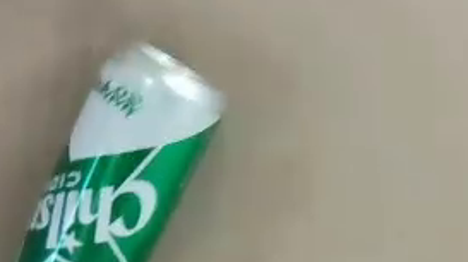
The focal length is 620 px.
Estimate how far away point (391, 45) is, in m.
0.276
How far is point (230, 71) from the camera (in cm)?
27.4
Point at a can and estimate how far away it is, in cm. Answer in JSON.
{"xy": [107, 232], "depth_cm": 24.0}
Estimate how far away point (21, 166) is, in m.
0.279
